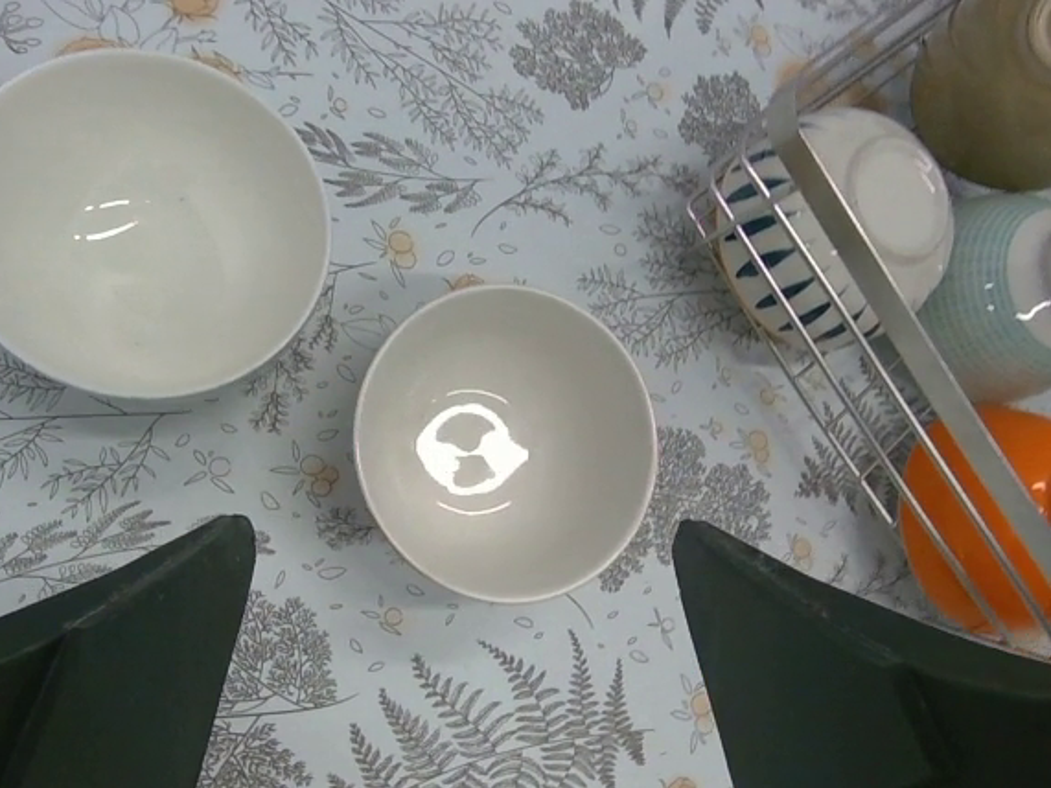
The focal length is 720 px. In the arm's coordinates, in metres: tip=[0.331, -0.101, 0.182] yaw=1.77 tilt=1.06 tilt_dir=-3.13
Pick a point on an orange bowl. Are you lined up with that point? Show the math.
Orange bowl: at (1033, 442)
Spot straight below the gripper: (348, 549)
Error right in the image: about 0.300 m
Error up in the image: about 0.049 m
Image right, in the arm's axes = (cos(yaw), sin(yaw)) = (cos(1.77), sin(1.77)) = (-0.198, 0.980)
Image up, in the arm's axes = (-sin(yaw), cos(yaw)) = (-0.980, -0.198)
Move = error right * image right + error up * image up = 0.300 * (-0.198, 0.980) + 0.049 * (-0.980, -0.198) = (-0.107, 0.284) m
Target = tip + move = (0.331, -0.101) + (-0.107, 0.284) = (0.224, 0.183) m
Distance to move = sqrt((-0.107)^2 + 0.284^2) = 0.303 m
Lined up (within 0.02 m)? 0.303 >= 0.02, so no
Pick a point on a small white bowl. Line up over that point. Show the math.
Small white bowl: at (507, 428)
Spot straight below the gripper: (348, 549)
Error right in the image: about 0.067 m
Error up in the image: about 0.054 m
Image right, in the arm's axes = (cos(yaw), sin(yaw)) = (cos(1.77), sin(1.77)) = (-0.198, 0.980)
Image up, in the arm's axes = (-sin(yaw), cos(yaw)) = (-0.980, -0.198)
Move = error right * image right + error up * image up = 0.067 * (-0.198, 0.980) + 0.054 * (-0.980, -0.198) = (-0.066, 0.055) m
Target = tip + move = (0.331, -0.101) + (-0.066, 0.055) = (0.265, -0.046) m
Distance to move = sqrt((-0.066)^2 + 0.055^2) = 0.086 m
Lined up before moving (within 0.02 m)? 0.086 >= 0.02, so no
